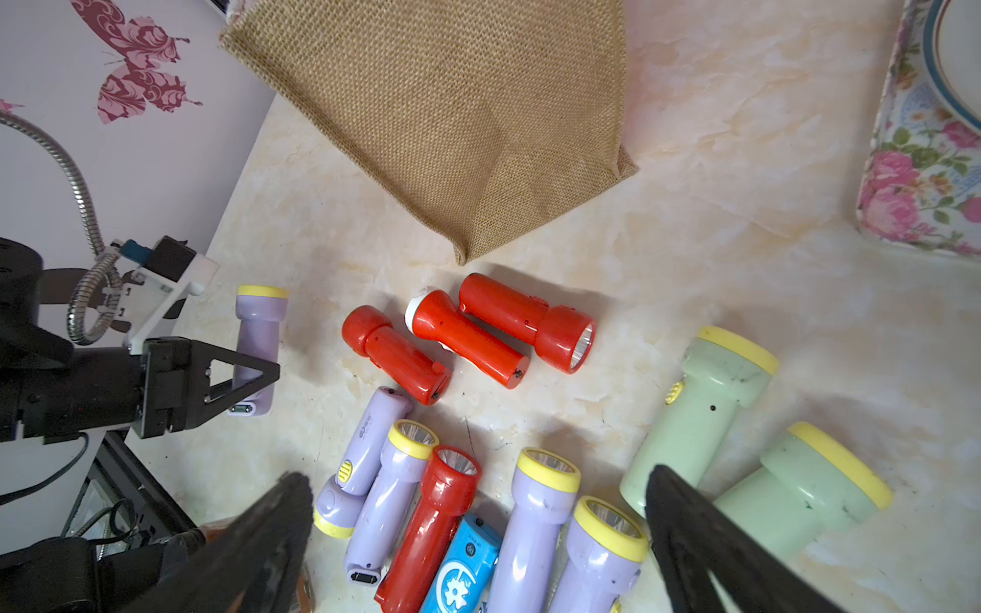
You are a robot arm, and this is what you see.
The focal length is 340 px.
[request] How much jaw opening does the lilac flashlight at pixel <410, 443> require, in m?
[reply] I'd say 0.036 m.
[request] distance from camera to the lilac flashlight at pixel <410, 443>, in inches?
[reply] About 11.4 in from the camera.
